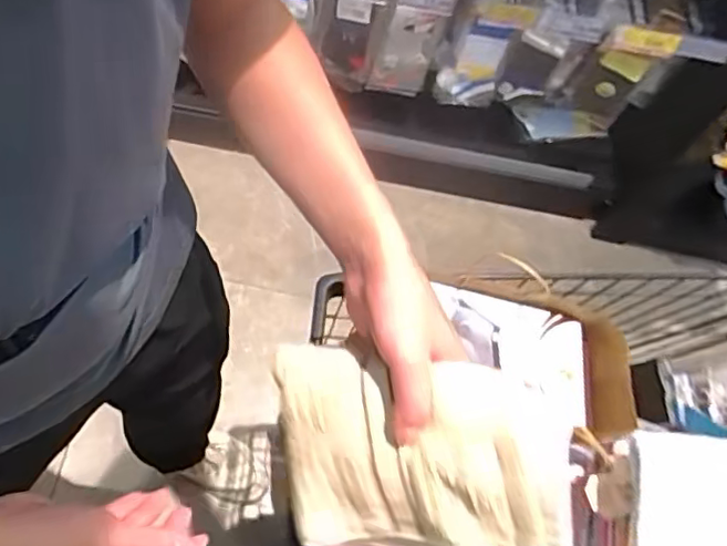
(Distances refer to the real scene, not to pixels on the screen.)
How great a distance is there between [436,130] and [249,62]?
1.239 meters

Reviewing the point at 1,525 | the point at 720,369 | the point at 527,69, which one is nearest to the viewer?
the point at 1,525

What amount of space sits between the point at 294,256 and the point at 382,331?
1.145m

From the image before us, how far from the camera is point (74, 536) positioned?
1.299 ft

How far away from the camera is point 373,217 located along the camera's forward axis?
1.502ft

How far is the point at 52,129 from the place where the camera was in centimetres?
26.4

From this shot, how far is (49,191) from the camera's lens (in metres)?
0.286

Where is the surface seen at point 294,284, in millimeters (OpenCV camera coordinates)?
(-173, 25, 1559)

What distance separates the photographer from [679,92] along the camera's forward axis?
1.479 m

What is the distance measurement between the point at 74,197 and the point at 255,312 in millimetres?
1132

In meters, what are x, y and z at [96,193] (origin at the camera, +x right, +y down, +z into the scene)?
(-0.139, -0.041, 0.318)

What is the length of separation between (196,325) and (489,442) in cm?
35.1

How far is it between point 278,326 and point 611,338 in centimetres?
76.6

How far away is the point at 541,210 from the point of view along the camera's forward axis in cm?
171.1

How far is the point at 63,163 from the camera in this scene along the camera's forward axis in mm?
281

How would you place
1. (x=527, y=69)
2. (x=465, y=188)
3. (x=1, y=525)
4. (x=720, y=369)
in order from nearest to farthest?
(x=1, y=525)
(x=720, y=369)
(x=527, y=69)
(x=465, y=188)

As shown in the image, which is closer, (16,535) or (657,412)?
(16,535)

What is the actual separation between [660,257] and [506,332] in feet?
3.522

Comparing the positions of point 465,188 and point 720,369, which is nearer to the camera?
point 720,369

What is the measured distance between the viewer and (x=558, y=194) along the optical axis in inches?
67.80

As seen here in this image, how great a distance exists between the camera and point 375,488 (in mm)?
465

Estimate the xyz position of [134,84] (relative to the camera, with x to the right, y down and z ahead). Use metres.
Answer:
(-0.111, -0.091, 0.297)
